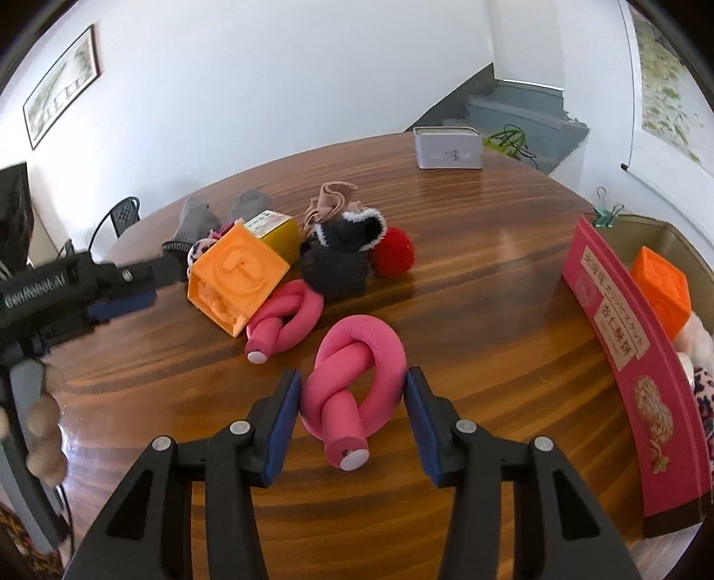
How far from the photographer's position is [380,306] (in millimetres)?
199

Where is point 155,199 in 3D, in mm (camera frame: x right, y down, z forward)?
(-1455, -779, 1548)

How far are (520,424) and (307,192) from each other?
390mm

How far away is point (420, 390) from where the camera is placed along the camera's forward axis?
93mm

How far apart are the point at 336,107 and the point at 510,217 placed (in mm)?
1604

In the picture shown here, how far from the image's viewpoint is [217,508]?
0.043m

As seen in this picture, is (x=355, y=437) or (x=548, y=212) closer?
(x=355, y=437)

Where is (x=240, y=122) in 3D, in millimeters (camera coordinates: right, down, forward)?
(-688, -1139, 1339)

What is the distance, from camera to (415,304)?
0.633ft

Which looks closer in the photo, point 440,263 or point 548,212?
point 440,263

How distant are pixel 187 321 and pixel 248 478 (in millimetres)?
215

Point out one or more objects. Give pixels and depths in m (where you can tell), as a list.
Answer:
- grey box (448, 146): 0.349 m
- red ball (392, 252): 0.194 m
- black fuzzy sock (338, 258): 0.172 m
- knotted pink foam tube (355, 383)
- round wooden table (491, 250): 0.221 m
- orange cube (237, 277): 0.172 m

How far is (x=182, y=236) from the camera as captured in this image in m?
0.246

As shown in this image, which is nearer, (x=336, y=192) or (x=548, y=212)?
(x=336, y=192)

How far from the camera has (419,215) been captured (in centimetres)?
28.2

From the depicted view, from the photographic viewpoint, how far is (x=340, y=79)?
1.240m

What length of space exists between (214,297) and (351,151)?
1.613 feet

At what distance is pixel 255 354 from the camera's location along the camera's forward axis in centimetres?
14.5
